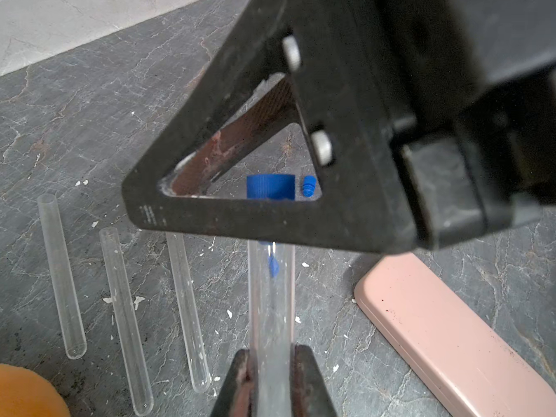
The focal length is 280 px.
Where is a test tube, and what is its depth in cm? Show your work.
Location: (138, 378)
Endpoints: (107, 227), (145, 415)
Span in the image = √((145 − 107)² + (415 − 227)²) = 192 px
Real span ≈ 15.5 cm
Distance = focal length × real span ÷ span in the image = 280 × 15.5 ÷ 192 = 22.6 cm
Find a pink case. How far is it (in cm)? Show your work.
Location: (492, 392)
Endpoints: (430, 389), (493, 331)
Span in the image = √((493 − 430)² + (389 − 331)²) = 86 px
Real span ≈ 7.2 cm
Distance = focal length × real span ÷ span in the image = 280 × 7.2 ÷ 86 = 23.4 cm
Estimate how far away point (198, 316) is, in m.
0.245
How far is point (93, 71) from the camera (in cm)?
38.5
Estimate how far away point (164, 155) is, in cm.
8.4
